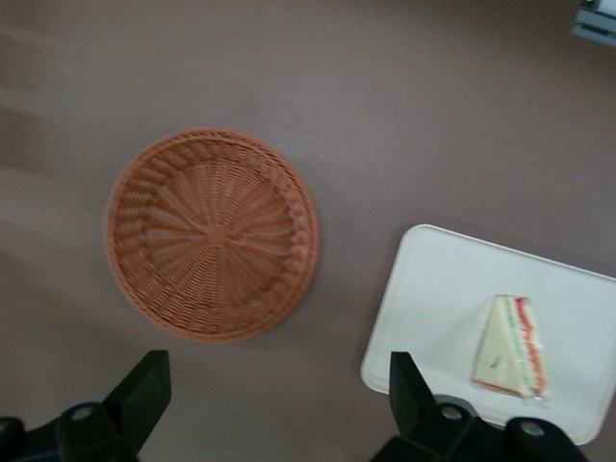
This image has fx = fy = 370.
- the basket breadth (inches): 11.4
